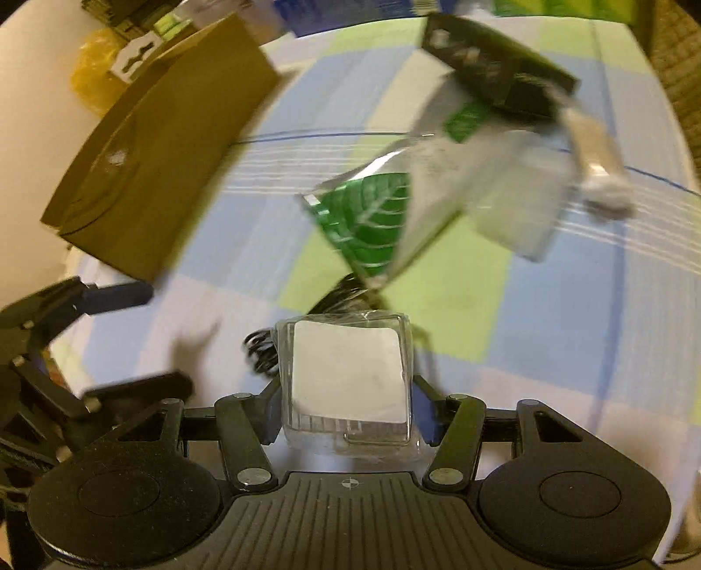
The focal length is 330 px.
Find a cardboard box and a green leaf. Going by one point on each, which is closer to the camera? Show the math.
Cardboard box: at (125, 201), depth ~ 26.2 cm
Green leaf: at (361, 216), depth ~ 19.6 cm
Compare the depths: 19.6 < 26.2
Closer: green leaf
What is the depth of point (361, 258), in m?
0.201
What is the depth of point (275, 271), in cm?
25.2
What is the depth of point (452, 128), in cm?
18.9
